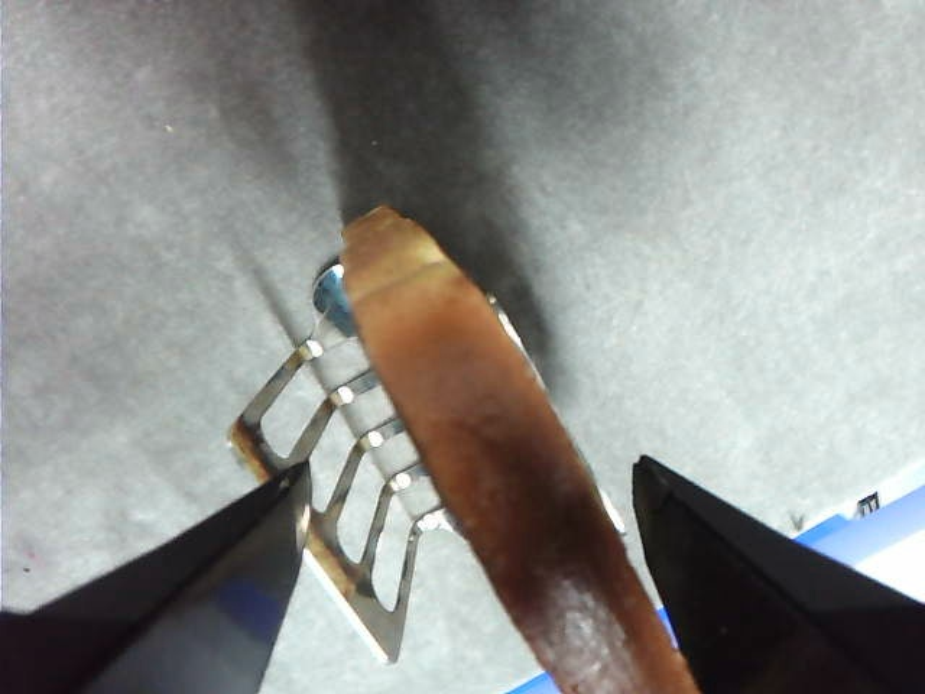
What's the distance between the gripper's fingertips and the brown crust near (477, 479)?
roughly 1.7 cm
